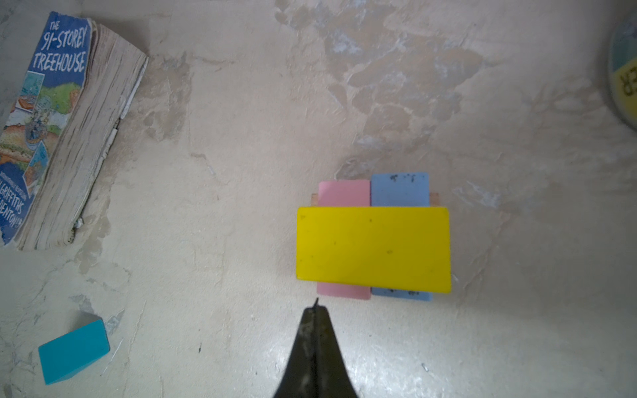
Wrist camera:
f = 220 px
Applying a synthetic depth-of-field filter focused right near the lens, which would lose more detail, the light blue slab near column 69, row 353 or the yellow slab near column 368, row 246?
the light blue slab
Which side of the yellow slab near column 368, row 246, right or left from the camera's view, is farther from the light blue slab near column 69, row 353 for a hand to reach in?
right
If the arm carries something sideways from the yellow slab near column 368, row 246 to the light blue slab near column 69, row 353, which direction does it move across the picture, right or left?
left
